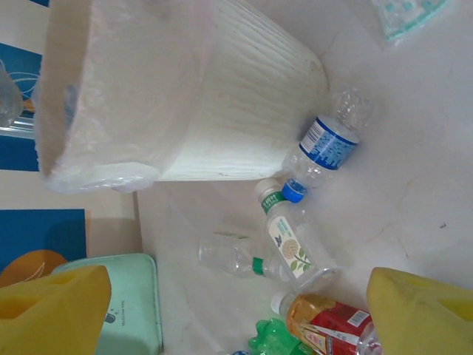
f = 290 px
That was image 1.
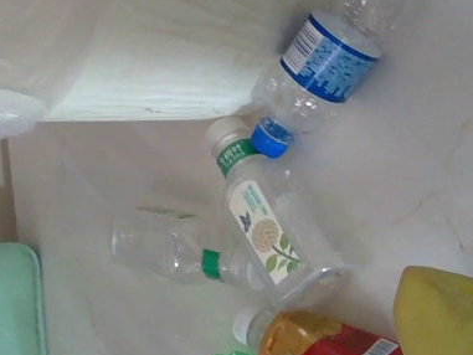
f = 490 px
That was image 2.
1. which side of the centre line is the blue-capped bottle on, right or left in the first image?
right
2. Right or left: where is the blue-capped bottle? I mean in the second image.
right
